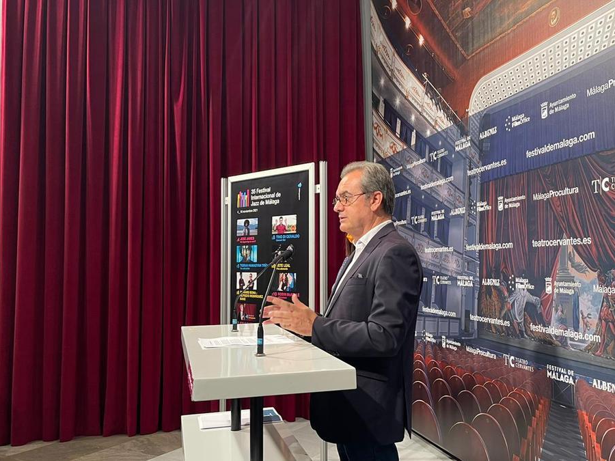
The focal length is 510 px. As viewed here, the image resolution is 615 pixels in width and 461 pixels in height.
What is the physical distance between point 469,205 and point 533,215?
1.82 feet

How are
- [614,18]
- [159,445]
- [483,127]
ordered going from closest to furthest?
[614,18], [483,127], [159,445]

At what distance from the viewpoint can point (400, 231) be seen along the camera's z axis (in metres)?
3.80

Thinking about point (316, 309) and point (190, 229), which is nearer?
point (316, 309)

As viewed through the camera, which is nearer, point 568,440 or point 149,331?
point 568,440

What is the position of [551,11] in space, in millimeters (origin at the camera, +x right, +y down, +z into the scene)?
(1107, -995, 2222)

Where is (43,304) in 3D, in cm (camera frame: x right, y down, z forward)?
(-185, 52, 371)

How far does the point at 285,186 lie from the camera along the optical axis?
3.14 metres

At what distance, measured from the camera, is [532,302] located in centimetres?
229

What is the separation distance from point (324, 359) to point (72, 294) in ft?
9.54

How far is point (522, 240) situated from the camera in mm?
2370

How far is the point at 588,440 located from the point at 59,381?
3.36 meters

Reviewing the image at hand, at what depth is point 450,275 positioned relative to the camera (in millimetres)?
3047

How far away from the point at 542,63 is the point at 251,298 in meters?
2.15

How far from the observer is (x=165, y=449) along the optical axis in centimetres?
339

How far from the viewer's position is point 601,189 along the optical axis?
6.31ft

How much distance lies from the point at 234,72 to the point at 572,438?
11.2 feet

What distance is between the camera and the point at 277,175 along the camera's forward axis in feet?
10.5

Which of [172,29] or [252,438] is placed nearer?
[252,438]

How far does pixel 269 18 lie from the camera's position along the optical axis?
4196 millimetres

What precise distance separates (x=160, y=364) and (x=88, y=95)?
2.03 metres

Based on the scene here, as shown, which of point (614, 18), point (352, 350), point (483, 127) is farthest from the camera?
point (483, 127)

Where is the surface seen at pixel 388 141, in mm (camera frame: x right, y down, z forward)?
(645, -710, 3976)
